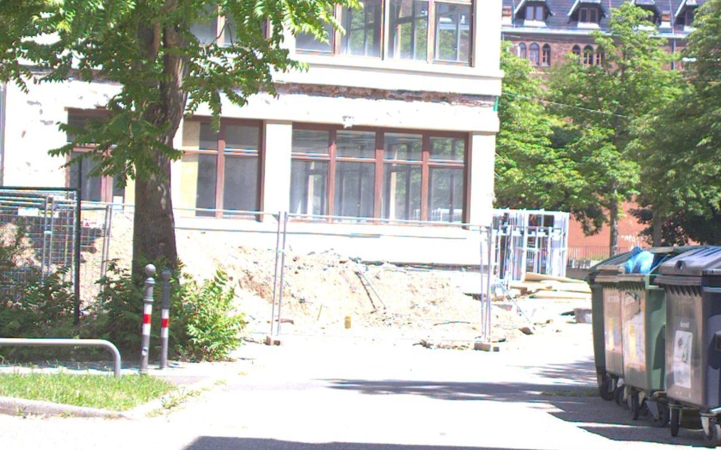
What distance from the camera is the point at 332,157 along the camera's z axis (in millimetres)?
53063

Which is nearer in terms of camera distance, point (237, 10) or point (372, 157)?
point (237, 10)

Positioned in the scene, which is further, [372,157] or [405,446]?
[372,157]

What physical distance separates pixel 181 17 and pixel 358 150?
30.0 meters

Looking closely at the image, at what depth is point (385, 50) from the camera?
61897 millimetres

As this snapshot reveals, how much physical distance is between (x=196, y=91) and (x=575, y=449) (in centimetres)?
990

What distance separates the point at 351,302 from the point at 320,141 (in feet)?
68.6

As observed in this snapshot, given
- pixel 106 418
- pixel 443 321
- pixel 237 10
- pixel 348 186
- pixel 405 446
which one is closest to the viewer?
pixel 405 446

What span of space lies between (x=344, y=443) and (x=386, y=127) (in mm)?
39628

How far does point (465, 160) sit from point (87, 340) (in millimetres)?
32582

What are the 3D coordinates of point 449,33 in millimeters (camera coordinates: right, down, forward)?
(2304, -4946, 54337)

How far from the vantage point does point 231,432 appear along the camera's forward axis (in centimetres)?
1488

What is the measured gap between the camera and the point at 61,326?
22.8 metres

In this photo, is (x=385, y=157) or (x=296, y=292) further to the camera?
(x=385, y=157)

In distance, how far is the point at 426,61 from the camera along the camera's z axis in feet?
177

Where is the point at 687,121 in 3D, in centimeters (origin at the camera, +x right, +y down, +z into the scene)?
(1045, -329, 6654)

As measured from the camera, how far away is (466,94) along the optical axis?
54467 mm

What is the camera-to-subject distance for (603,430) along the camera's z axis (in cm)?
1611

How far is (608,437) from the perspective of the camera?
15.4 meters

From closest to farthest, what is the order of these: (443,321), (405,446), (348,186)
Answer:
1. (405,446)
2. (443,321)
3. (348,186)

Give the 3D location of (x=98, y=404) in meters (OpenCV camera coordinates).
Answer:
(-1.99, 1.36, 15.80)

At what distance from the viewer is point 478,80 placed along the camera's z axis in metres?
54.4

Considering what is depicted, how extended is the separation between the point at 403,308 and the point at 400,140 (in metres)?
13.4
